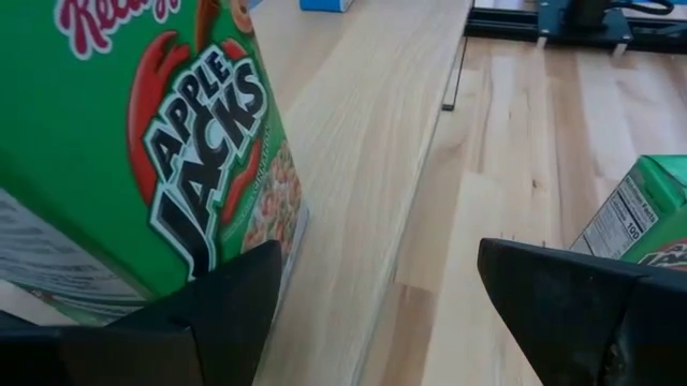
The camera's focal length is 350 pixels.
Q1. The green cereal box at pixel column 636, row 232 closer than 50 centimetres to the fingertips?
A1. Yep.

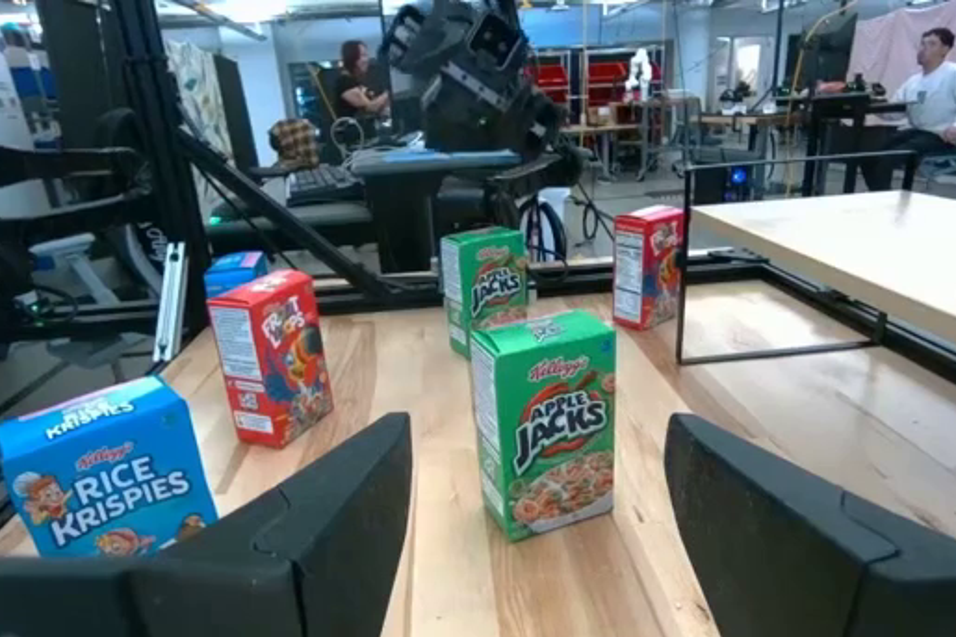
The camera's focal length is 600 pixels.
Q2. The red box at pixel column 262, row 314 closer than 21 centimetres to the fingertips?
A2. Nope.

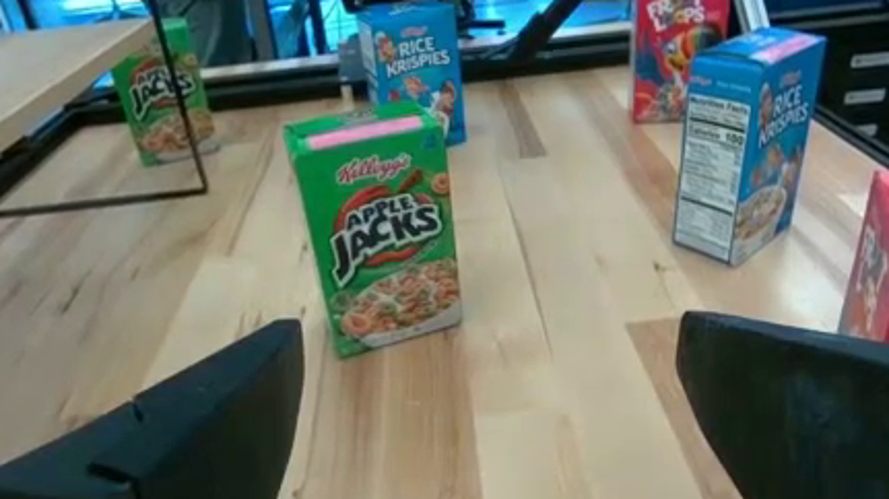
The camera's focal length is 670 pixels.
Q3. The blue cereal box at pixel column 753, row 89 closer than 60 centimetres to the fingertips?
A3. Yep.

